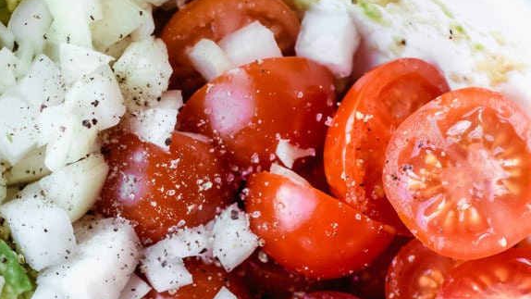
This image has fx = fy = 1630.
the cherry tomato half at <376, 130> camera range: 267 mm
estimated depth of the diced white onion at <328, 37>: 277 mm
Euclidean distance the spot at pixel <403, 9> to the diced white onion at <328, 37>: 13 mm
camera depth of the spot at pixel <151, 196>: 270 mm
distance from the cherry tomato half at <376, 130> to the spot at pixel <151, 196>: 39 mm
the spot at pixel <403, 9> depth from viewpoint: 274 mm
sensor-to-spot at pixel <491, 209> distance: 258 mm
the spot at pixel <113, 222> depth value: 274 mm
